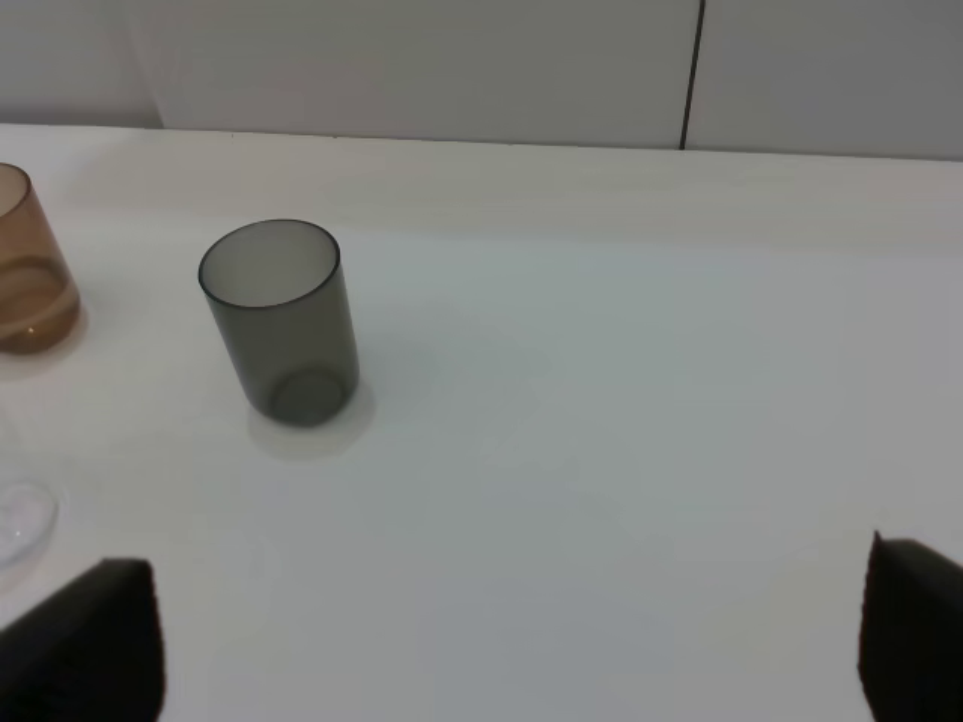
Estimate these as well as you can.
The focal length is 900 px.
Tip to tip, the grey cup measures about 11 centimeters.
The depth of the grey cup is 42 centimeters.
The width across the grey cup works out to 6 centimeters.
